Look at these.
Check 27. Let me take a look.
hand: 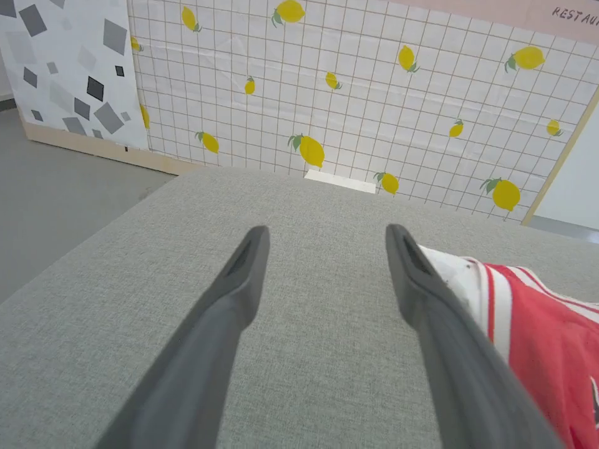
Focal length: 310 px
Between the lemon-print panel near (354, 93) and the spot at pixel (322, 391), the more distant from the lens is the lemon-print panel near (354, 93).
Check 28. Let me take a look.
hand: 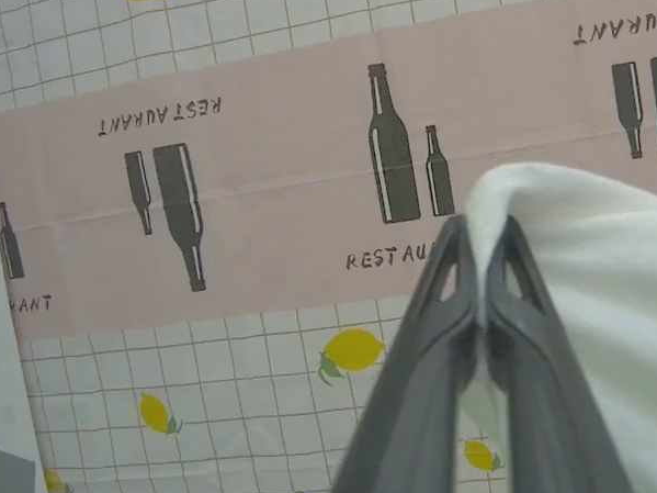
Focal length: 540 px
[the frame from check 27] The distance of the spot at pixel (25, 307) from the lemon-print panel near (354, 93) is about 32 in.
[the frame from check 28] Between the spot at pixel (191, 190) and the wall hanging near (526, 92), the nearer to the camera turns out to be the wall hanging near (526, 92).
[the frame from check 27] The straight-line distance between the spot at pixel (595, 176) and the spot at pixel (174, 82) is 55 in.
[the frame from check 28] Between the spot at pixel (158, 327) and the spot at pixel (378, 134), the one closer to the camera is the spot at pixel (378, 134).
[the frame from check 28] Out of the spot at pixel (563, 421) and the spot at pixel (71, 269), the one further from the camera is the spot at pixel (71, 269).
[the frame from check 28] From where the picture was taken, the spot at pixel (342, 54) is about 24 in away.
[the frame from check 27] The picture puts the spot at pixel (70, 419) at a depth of 7 in.
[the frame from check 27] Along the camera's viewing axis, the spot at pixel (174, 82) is 37 in out.
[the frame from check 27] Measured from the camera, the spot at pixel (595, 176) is 37 in away.
